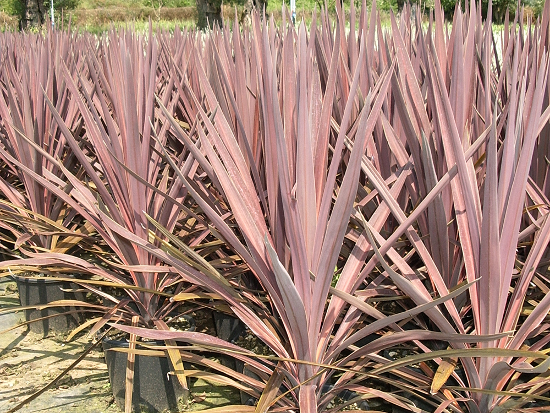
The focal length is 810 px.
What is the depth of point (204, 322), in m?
2.238
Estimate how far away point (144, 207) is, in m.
1.922
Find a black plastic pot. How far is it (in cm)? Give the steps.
Location: (46, 297)
Edge pixels: (12, 276), (79, 324)
Size in the image = √((79 - 12)² + (324 - 276)²) = 82 px
Actual size ≈ 23.0 cm
Depth = focal length × actual size / size in the image = 810 × 23.0 / 82 = 227.2 cm
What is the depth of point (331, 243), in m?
1.518
